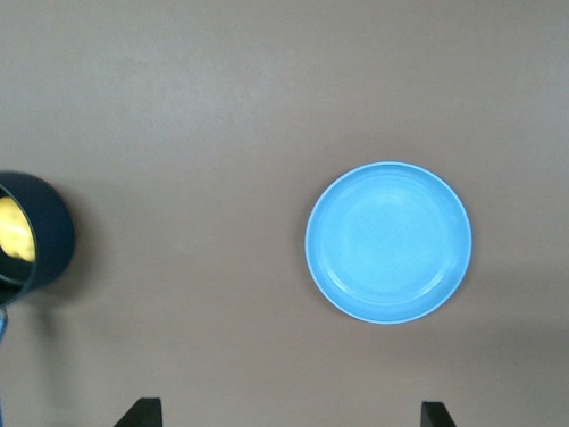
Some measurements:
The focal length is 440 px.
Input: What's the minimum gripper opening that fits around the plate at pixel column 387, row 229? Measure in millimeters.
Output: around 198 mm
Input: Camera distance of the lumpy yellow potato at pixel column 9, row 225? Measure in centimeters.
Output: around 56.7 cm
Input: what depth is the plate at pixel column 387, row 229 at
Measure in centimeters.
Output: around 53.9 cm
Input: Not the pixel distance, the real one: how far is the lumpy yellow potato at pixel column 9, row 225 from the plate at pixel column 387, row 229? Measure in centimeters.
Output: around 48.8 cm
